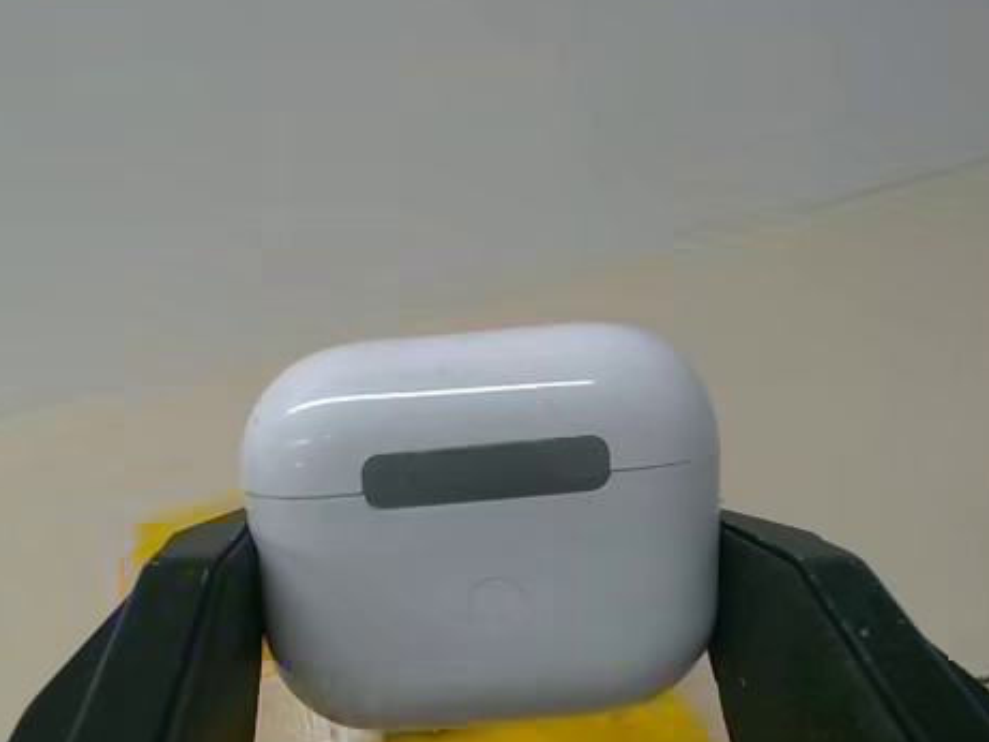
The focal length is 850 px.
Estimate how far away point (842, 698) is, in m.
0.067
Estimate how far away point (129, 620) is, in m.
0.072
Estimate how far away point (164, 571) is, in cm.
7.9
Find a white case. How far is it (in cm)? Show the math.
Location: (481, 522)
Edges: (257, 548), (719, 506)
Size in the image = √((719 - 257)² + (548 - 506)²) = 464 px
Real size ≈ 4.8 cm
Distance = focal length · real size / size in the image = 850 · 4.8 / 464 = 8.8 cm
